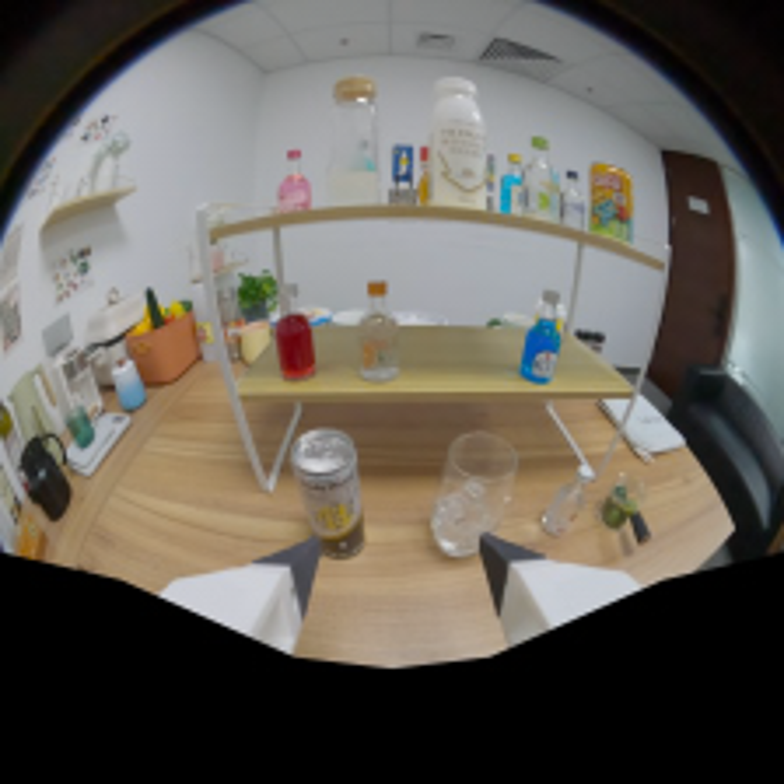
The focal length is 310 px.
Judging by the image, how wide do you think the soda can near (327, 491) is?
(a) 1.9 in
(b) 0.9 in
(a)
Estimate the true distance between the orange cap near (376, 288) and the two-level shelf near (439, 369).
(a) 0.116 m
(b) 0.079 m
(a)
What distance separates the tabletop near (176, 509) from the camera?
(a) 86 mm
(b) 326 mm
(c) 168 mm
(b)
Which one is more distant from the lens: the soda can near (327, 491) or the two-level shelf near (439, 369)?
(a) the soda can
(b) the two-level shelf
(b)
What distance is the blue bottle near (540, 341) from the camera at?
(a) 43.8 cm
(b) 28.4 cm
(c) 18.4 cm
(b)
